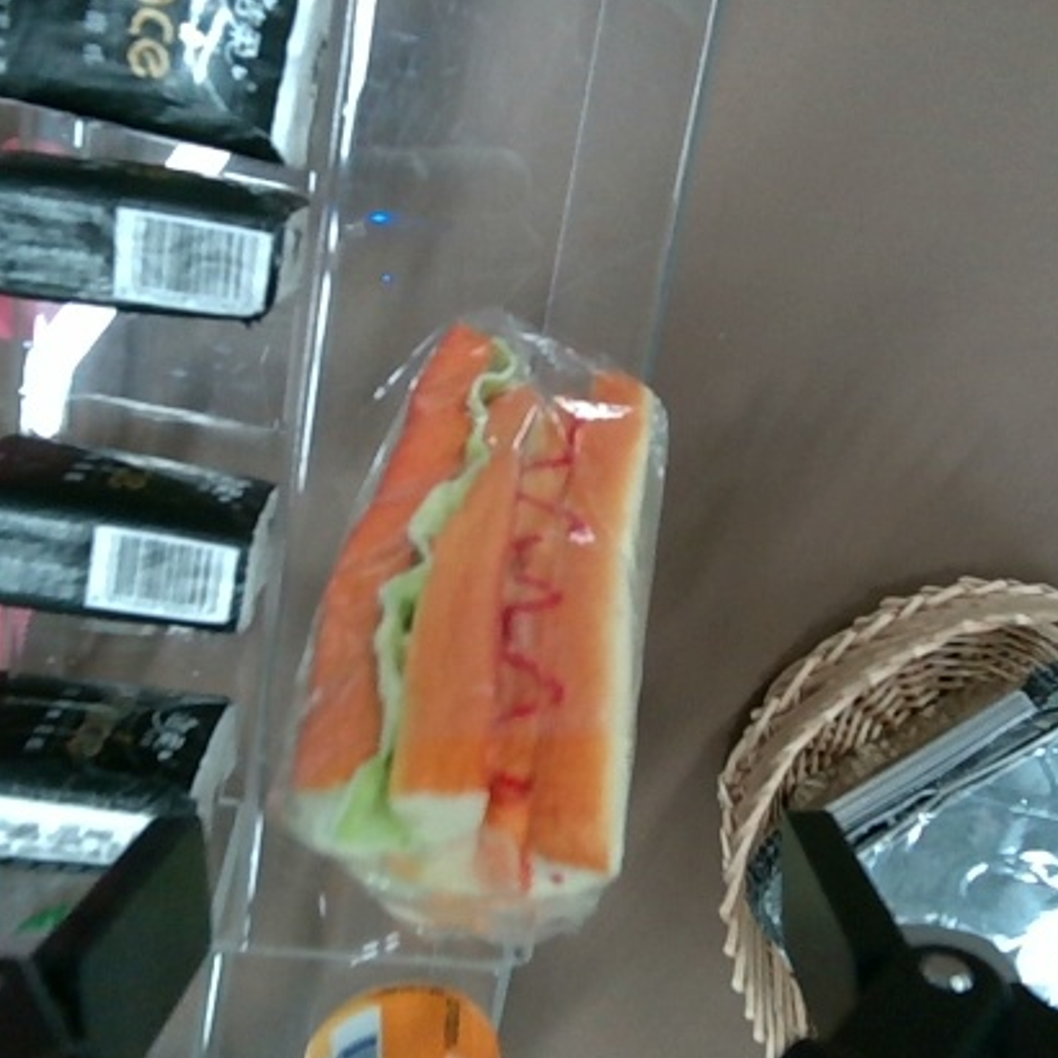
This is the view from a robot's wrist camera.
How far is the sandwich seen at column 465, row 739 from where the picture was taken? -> 129 mm
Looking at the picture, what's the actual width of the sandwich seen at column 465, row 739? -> 52 mm
